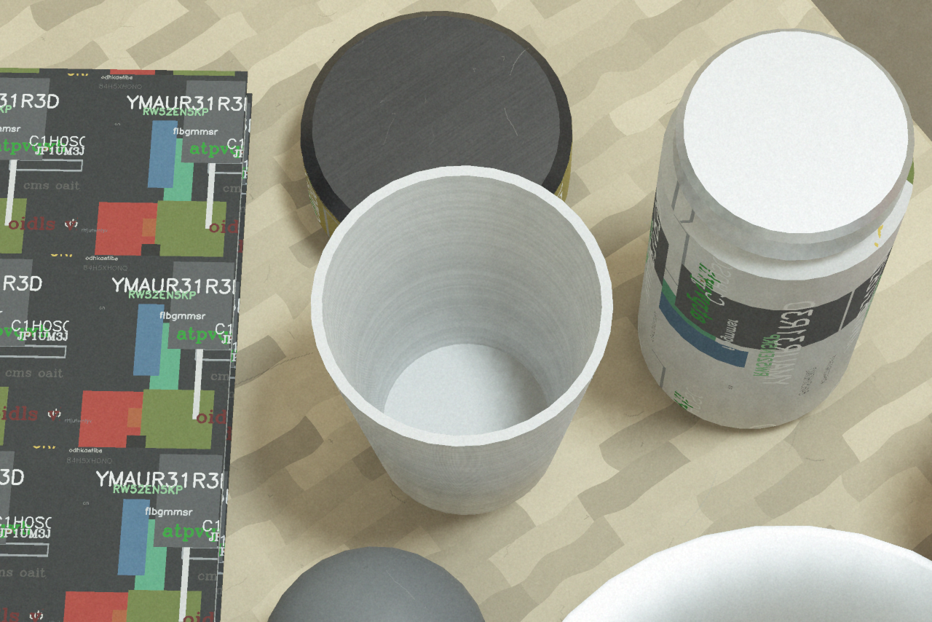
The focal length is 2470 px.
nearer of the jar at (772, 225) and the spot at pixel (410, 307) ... The jar at (772, 225)
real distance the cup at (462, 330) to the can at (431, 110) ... 0.07 meters
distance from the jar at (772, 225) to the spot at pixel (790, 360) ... 0.08 meters
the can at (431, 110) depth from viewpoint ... 0.77 meters
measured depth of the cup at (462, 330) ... 0.77 meters
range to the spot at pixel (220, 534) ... 0.75 meters
